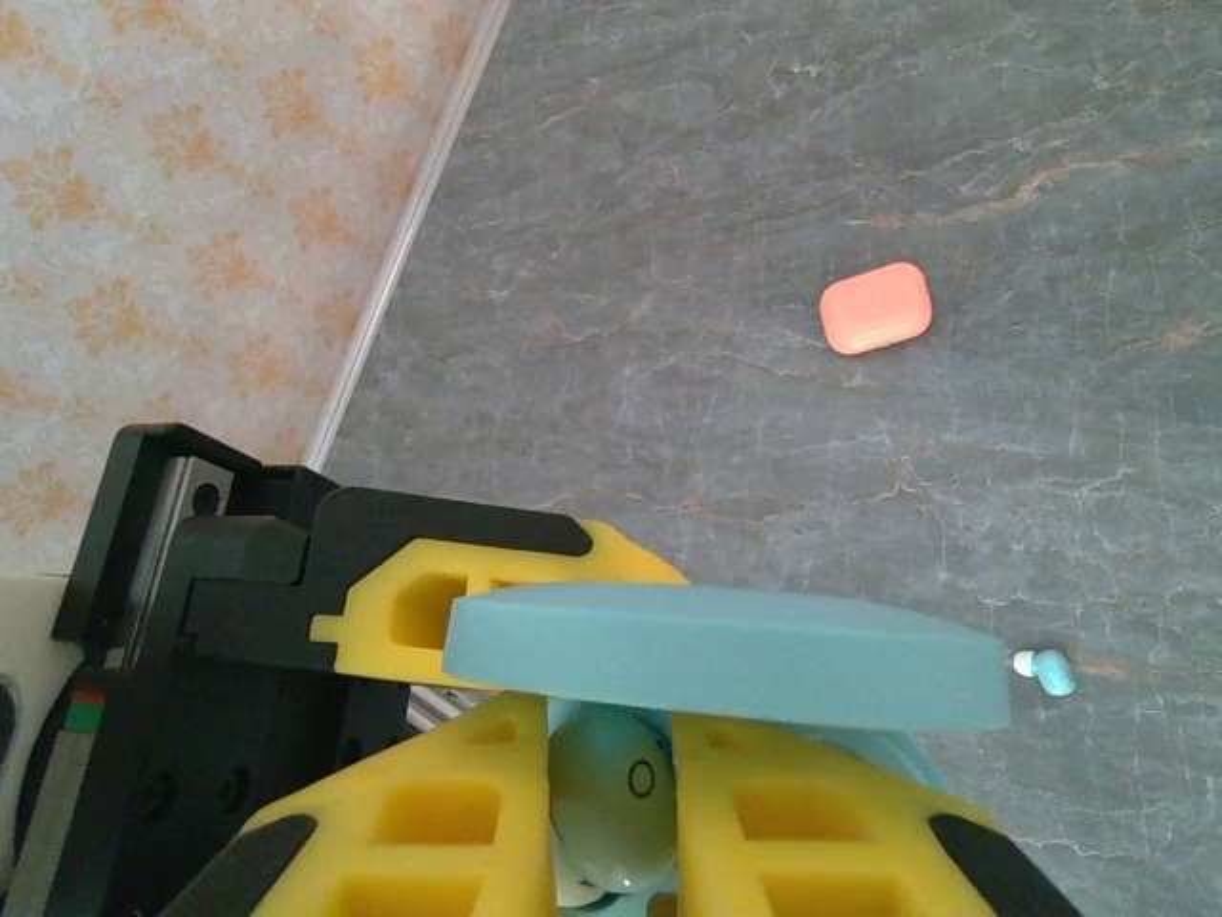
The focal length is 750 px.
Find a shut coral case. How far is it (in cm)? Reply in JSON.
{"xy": [875, 308], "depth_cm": 42.3}
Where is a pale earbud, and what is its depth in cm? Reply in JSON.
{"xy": [611, 784], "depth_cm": 8.6}
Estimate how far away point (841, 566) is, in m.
0.423
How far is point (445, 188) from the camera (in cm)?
63.3
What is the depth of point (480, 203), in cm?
61.1
